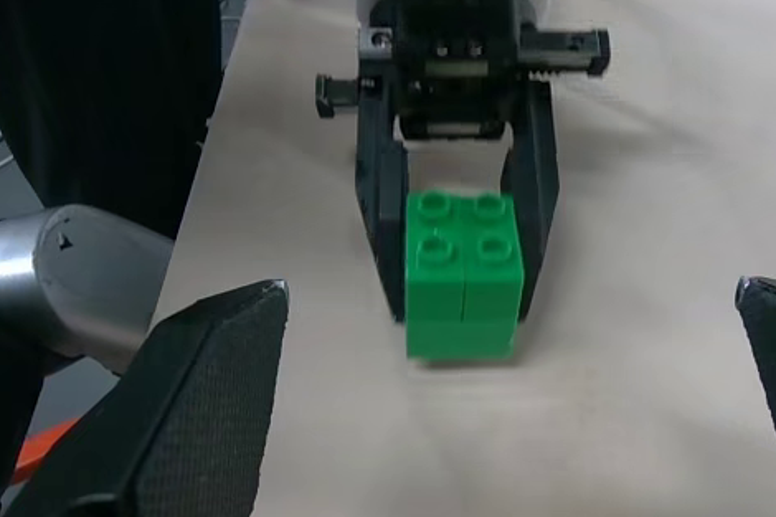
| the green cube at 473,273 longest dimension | 1.9 inches |
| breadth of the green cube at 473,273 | 1.2 inches |
